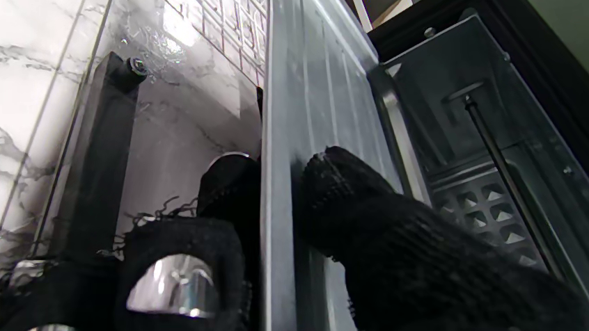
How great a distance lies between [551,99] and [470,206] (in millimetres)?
193

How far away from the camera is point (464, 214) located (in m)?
0.371

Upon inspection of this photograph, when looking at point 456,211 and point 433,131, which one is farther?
point 456,211

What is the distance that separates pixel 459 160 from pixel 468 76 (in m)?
0.101

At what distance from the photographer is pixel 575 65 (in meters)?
0.192

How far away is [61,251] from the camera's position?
0.383 feet

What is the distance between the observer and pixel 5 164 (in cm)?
13.2

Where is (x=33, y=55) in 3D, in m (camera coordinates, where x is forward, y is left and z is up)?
(0.164, 0.121, 0.052)

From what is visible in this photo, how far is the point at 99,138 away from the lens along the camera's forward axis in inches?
5.89

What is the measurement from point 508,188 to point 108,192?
1.029 feet

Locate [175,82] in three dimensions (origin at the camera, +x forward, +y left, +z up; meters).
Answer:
(0.256, 0.083, 0.057)

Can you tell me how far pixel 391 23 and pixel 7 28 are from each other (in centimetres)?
22.6

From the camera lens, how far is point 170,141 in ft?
0.739

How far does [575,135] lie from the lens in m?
0.182

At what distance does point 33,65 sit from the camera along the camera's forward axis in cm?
16.2

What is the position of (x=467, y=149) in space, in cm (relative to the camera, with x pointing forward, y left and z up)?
(36.2, -15.0, 1.3)

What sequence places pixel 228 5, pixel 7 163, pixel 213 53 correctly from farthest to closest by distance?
1. pixel 228 5
2. pixel 213 53
3. pixel 7 163

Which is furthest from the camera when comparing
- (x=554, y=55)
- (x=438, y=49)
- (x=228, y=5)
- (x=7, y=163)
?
(x=228, y=5)

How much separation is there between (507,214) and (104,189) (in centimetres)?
32.7

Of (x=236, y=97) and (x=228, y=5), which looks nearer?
(x=236, y=97)

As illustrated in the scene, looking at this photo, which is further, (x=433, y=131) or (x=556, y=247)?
(x=433, y=131)

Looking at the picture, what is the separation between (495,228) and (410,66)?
16.5 centimetres

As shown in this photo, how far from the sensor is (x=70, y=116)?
0.168m
